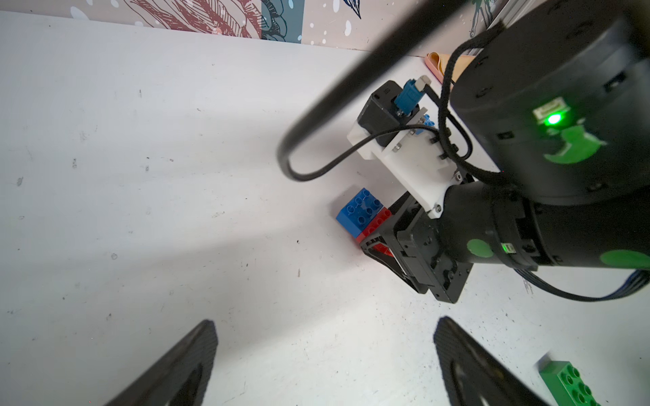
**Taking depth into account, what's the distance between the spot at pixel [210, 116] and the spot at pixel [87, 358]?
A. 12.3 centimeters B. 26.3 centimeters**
B.

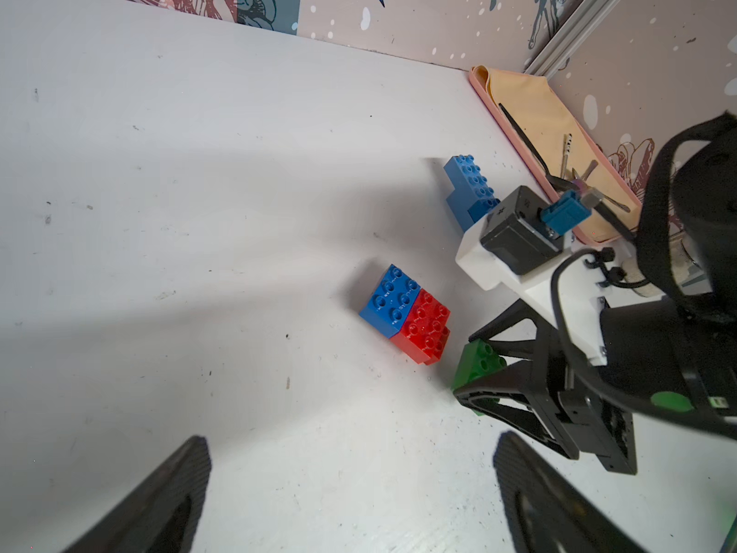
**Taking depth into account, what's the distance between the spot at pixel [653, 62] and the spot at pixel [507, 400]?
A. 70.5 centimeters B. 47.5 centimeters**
A.

